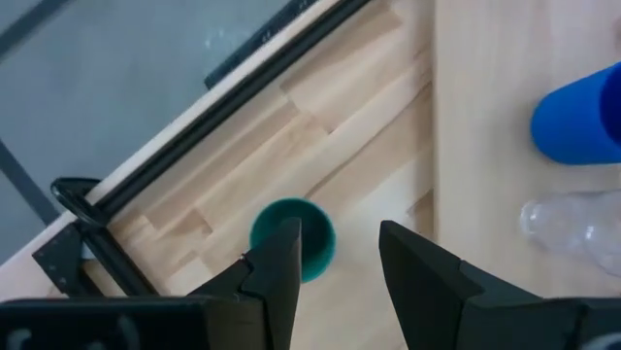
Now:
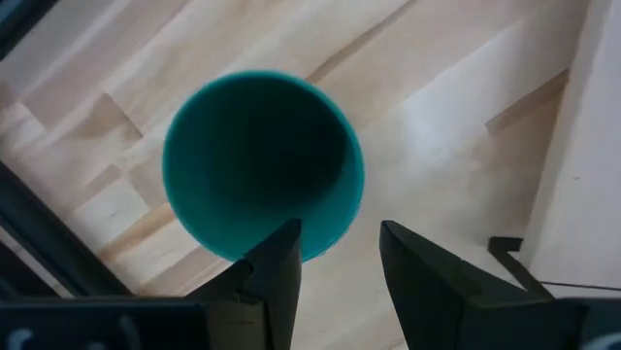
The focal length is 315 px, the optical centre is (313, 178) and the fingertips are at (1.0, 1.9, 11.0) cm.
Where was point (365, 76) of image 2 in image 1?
[337, 191]
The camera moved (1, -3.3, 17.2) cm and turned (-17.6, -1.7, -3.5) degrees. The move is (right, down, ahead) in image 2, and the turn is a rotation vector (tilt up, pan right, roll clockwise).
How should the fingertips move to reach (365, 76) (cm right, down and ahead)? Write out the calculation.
Match in image 1: (337, 191)
Lens distortion: small
With the camera's turn undone = (337, 191) rotated by (17.6, 1.7, 3.5) degrees = (350, 94)
Shift in y = 94 - 76 = 18 px
Pixels from centre = 94 - 178 = -84 px
Depth = (focal length × move down - pixels from centre × move ahead) / shift = (315 × (-3.3) - (-84) × 17.2) / 18 = (-1039.5 - (-1444.8)) / 18 = 405.3 / 18 = 22.5 cm
Right of the camera = (x - centre x) × depth / focal length = (365 - 313) × 22.5 / 315 = 3.7 cm
Down from the camera = (y - centre y) × depth / focal length = (76 - 178) × 22.5 / 315 = -7.3 cm
Offset = (right, down, depth) - fingertips = (3.7, -7.3, 22.5) - (1.0, 1.9, 11.0) = (2.7, -9.2, 11.5) cm
Between the fingers? no
